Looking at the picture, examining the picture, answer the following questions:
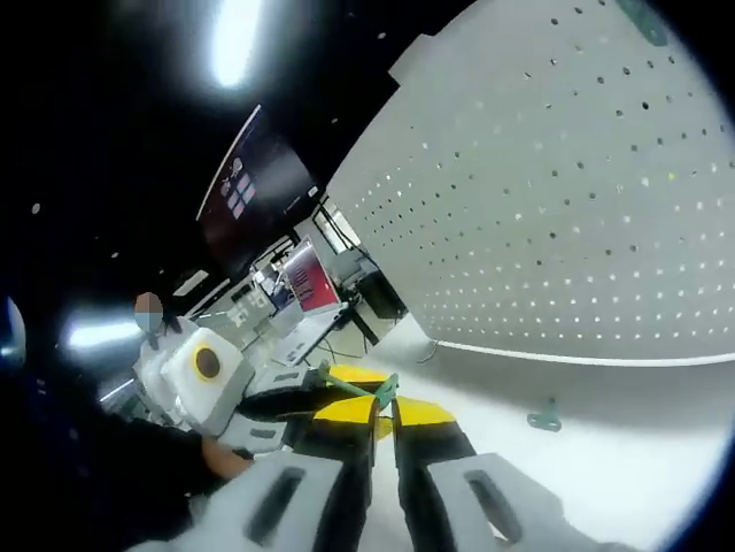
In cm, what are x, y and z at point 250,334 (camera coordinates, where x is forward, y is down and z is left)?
(515.5, 124.4, 312.7)

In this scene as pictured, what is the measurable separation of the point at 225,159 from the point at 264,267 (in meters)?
5.870

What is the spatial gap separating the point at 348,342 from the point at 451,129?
9.750 ft

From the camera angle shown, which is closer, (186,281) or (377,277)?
(377,277)

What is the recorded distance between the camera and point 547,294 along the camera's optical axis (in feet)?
0.710

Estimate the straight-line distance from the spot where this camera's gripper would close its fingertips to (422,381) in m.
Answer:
0.311

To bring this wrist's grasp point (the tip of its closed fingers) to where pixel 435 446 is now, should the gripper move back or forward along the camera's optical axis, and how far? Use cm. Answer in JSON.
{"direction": "back", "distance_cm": 6.5}

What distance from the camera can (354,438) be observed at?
0.221ft

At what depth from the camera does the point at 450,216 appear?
0.259 meters

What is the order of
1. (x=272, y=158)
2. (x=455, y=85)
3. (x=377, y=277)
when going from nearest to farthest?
1. (x=455, y=85)
2. (x=272, y=158)
3. (x=377, y=277)

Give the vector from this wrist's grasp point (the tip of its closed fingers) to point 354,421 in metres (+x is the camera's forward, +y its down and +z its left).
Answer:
(-0.049, -0.004, 0.021)

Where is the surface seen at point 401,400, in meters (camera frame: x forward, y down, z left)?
(0.112, 0.059, -0.010)

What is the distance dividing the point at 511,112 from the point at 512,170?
0.052 metres

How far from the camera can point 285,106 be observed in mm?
2074

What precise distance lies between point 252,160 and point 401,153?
57.4 cm

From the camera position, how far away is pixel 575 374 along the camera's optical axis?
21.1 centimetres

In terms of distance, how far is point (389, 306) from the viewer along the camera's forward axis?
2.670 meters

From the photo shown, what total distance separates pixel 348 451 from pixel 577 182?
0.217 meters

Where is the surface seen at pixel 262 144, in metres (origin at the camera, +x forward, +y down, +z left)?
(0.551, -0.392, 0.338)

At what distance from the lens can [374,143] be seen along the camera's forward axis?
0.854 ft

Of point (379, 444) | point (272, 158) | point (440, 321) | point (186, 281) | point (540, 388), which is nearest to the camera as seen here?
point (540, 388)

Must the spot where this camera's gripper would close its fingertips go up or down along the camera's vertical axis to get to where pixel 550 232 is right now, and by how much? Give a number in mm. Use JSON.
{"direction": "up", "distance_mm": 100}

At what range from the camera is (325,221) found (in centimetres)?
580.8

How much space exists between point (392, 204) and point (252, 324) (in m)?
5.968

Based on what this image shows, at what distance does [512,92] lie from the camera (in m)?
0.121

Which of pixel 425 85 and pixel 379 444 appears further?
pixel 379 444

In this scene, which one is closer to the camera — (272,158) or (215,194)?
(272,158)
